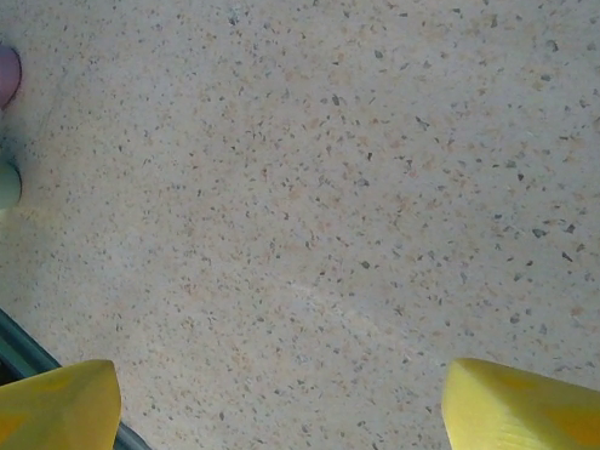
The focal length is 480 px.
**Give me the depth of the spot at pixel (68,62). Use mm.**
about 312 millimeters

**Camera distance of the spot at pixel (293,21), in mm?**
about 215 millimeters

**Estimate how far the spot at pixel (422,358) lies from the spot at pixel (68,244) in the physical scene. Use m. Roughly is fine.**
about 0.27 meters

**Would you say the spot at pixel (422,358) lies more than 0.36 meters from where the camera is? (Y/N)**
N

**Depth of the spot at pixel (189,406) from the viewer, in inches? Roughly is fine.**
about 12 inches

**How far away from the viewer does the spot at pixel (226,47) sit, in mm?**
about 238 millimeters

